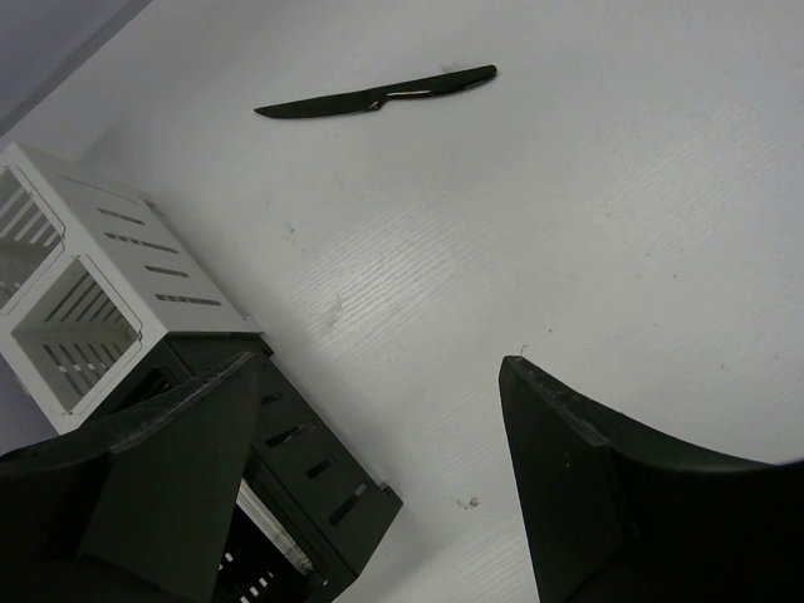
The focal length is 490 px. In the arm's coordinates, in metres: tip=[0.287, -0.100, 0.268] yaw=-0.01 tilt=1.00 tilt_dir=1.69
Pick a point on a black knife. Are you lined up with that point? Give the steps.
Black knife: pixel (369, 99)
Going straight down, the gripper lands at: (451, 363)
Error right in the image ≈ -0.068 m
Error up in the image ≈ 0.224 m
Image right, in the arm's axes = (cos(yaw), sin(yaw)) = (cos(-0.01), sin(-0.01)) = (1.000, -0.010)
Image up, in the arm's axes = (-sin(yaw), cos(yaw)) = (0.010, 1.000)
Move = error right × image right + error up × image up = -0.068 × (1.000, -0.010) + 0.224 × (0.010, 1.000) = (-0.066, 0.225) m
New position = tip + move = (0.287, -0.100) + (-0.066, 0.225) = (0.221, 0.125) m
Length of the move = √((-0.066)² + 0.225²) = 0.234 m
Lined up (within 0.02 m)? 0.234 ≥ 0.02, so no
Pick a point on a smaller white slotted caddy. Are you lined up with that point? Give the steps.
Smaller white slotted caddy: pixel (63, 344)
Going straight down, the gripper lands at: (451, 363)
Error right in the image ≈ -0.278 m
Error up in the image ≈ 0.010 m
Image right, in the arm's axes = (cos(yaw), sin(yaw)) = (cos(-0.01), sin(-0.01)) = (1.000, -0.010)
Image up, in the arm's axes = (-sin(yaw), cos(yaw)) = (0.010, 1.000)
Move = error right × image right + error up × image up = -0.278 × (1.000, -0.010) + 0.010 × (0.010, 1.000) = (-0.278, 0.013) m
New position = tip + move = (0.287, -0.100) + (-0.278, 0.013) = (0.009, -0.087) m
Length of the move = √((-0.278)² + 0.013²) = 0.278 m
Lined up (within 0.02 m)? 0.278 ≥ 0.02, so no
